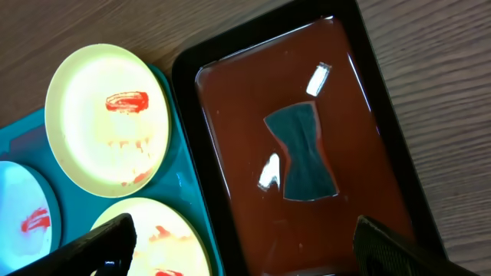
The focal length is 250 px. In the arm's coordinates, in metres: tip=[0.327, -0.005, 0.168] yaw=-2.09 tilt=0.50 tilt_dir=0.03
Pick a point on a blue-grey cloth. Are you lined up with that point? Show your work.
Blue-grey cloth: pixel (302, 153)
Spot straight below the gripper: (287, 172)
Error right in the image ≈ 0.015 m
Error up in the image ≈ 0.019 m
Image right, in the arm's axes = (cos(yaw), sin(yaw)) = (cos(-2.09), sin(-2.09)) = (-0.496, -0.868)
Image up, in the arm's axes = (-sin(yaw), cos(yaw)) = (0.868, -0.496)
Move = error right × image right + error up × image up = 0.015 × (-0.496, -0.868) + 0.019 × (0.868, -0.496) = (0.009, -0.022) m
New position = tip + move = (0.327, -0.005) + (0.009, -0.022) = (0.336, -0.027) m
Length of the move = √(0.009² + (-0.022)²) = 0.024 m
Lined up (within 0.02 m)? 0.024 ≥ 0.02, so no
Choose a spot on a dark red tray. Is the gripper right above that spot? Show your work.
Dark red tray: pixel (229, 100)
Spot straight below the gripper: (287, 172)
Error right in the image ≈ -0.067 m
Error up in the image ≈ 0.076 m
Image right, in the arm's axes = (cos(yaw), sin(yaw)) = (cos(-2.09), sin(-2.09)) = (-0.496, -0.868)
Image up, in the arm's axes = (-sin(yaw), cos(yaw)) = (0.868, -0.496)
Move = error right × image right + error up × image up = -0.067 × (-0.496, -0.868) + 0.076 × (0.868, -0.496) = (0.099, 0.020) m
New position = tip + move = (0.327, -0.005) + (0.099, 0.020) = (0.426, 0.015) m
Length of the move = √(0.099² + 0.020²) = 0.101 m
Lined up (within 0.02 m)? 0.101 ≥ 0.02, so no
